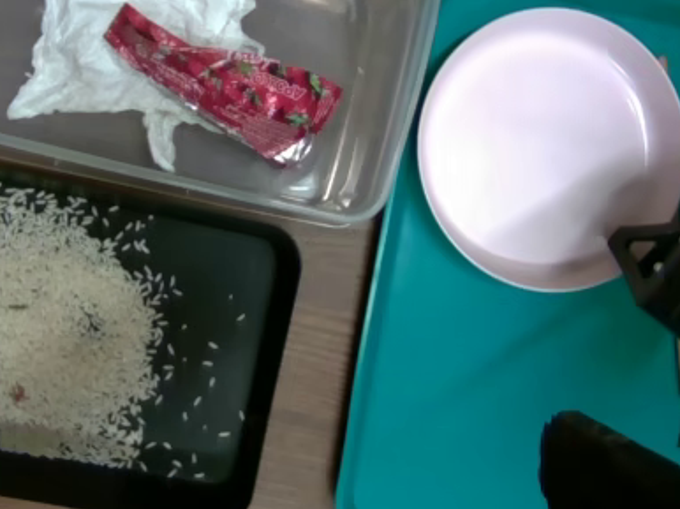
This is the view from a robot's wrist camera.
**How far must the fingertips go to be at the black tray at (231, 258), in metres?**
About 0.282 m.

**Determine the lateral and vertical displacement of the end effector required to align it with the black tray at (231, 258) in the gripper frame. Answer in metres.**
0.026 m left, 0.109 m down.

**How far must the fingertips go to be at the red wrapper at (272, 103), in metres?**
About 0.266 m.

